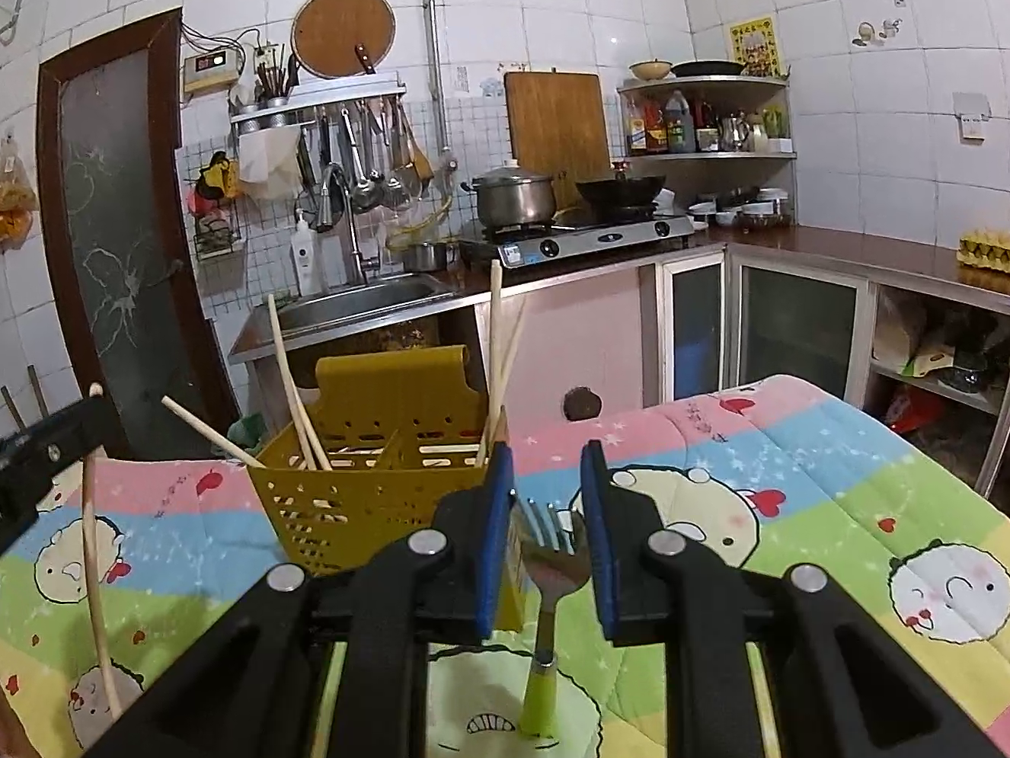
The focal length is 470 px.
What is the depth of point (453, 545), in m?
0.077
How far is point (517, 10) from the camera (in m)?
1.539
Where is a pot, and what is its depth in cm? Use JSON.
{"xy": [510, 196], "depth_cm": 131.7}
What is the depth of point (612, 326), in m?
1.425
